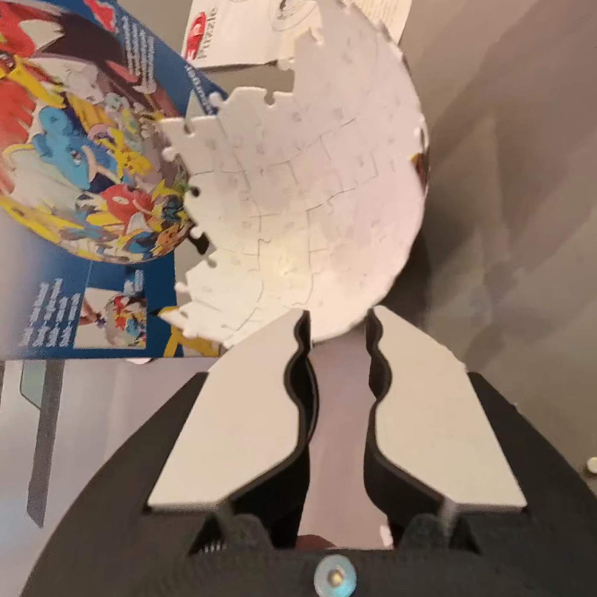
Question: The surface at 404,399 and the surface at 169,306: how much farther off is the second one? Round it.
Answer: around 15 cm

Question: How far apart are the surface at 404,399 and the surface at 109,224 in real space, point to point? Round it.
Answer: around 19 cm

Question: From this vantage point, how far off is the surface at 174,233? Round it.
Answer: around 24 cm

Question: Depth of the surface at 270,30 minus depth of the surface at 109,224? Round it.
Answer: around 6 cm

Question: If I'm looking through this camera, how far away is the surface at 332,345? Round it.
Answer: around 20 cm

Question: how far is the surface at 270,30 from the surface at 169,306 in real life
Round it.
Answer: around 20 cm

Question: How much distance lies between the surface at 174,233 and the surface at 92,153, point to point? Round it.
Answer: around 5 cm

